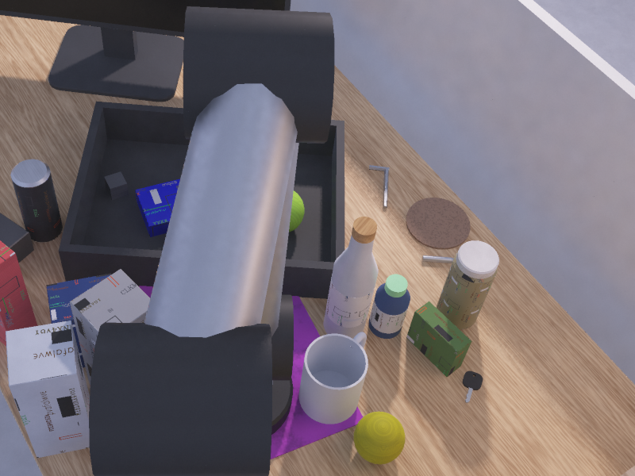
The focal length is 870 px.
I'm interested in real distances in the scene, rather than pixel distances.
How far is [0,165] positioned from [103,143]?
16.5 cm

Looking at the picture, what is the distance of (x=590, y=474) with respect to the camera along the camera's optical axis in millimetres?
1159

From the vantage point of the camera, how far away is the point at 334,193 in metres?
1.353

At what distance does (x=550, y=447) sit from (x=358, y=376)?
10.92 inches

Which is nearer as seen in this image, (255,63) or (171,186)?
(255,63)

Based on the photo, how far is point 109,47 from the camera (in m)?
1.539

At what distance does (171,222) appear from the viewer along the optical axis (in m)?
0.622

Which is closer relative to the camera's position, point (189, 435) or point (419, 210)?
point (189, 435)

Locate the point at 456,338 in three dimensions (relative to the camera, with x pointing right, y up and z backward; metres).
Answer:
(0.190, -0.137, -1.187)

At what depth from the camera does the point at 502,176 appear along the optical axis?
1.465 metres

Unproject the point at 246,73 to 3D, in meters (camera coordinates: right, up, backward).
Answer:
(-0.053, 0.122, -0.647)

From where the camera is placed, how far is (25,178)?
1.207 meters

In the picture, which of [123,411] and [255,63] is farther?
[255,63]

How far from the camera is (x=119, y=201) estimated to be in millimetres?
1365

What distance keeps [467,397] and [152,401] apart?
2.453 feet

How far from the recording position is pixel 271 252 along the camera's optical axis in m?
0.631

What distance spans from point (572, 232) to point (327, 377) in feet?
1.533
